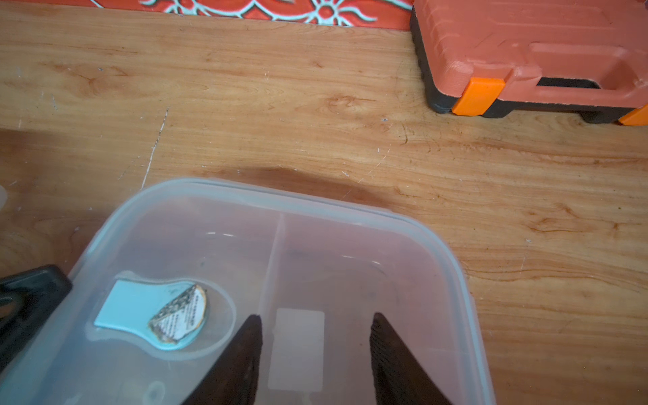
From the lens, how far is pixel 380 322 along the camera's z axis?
0.09m

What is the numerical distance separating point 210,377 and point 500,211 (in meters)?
0.25

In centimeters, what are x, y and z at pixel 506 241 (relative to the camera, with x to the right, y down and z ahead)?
(16.6, 3.6, 19.8)

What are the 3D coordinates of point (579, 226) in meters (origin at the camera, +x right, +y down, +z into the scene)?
(0.238, 0.024, 0.205)

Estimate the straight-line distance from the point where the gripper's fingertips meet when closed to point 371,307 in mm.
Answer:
95

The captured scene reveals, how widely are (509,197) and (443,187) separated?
6.2cm

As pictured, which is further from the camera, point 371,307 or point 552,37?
point 552,37

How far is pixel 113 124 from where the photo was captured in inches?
9.91

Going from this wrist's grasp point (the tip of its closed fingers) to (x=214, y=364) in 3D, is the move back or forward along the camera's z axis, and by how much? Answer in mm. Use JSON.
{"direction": "back", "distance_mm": 27}

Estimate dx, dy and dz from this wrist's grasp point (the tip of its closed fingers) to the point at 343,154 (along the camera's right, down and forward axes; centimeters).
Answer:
(2.7, -9.2, 14.2)

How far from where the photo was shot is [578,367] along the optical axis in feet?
0.53

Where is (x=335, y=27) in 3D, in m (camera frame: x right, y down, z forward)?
(0.028, -0.237, 0.339)

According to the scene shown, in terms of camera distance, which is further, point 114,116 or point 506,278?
point 114,116

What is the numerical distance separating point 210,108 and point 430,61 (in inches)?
10.01

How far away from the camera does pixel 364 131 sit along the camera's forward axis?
0.821 feet

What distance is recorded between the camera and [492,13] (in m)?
0.25

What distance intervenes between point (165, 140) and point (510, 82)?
355mm

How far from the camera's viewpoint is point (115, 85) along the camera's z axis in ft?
0.91

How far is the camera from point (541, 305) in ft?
0.58

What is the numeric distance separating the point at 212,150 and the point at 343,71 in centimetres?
18.7

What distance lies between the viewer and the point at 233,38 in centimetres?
32.4

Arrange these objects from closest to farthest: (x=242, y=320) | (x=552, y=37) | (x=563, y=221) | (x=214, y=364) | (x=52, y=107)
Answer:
(x=214, y=364)
(x=242, y=320)
(x=563, y=221)
(x=552, y=37)
(x=52, y=107)

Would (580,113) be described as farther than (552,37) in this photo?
Yes

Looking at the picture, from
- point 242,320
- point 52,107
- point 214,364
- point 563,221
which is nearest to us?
point 214,364

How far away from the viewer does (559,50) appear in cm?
23.1

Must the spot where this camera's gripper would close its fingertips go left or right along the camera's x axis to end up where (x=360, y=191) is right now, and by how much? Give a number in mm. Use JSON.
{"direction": "right", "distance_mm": 41}

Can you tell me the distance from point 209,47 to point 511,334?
1.439 feet
